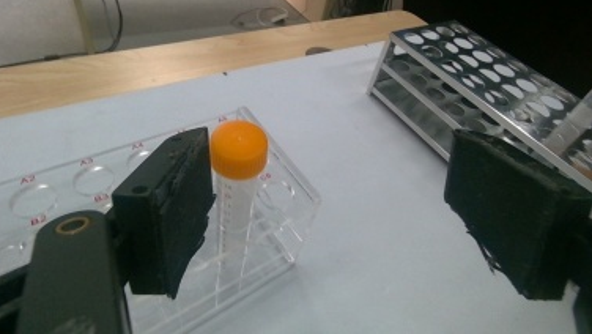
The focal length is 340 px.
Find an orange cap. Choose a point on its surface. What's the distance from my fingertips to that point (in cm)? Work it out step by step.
Where the fingertips would meet: pixel (324, 151), depth: about 11.2 cm
Orange cap: pixel (240, 144), depth: about 12.1 cm
Ahead = object depth - fingertip depth = 12.1 - 11.2 = 0.9 cm
Right of the fingertips: about -2.9 cm
Down from the fingertips: about -0.2 cm
Distance = sqrt(ahead^2 + right^2 + down^2) = sqrt(0.9^2 + (-2.9)^2 + (-0.2)^2) = 3.0 cm
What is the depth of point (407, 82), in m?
0.32
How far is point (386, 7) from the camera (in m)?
1.46
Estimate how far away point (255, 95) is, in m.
0.34
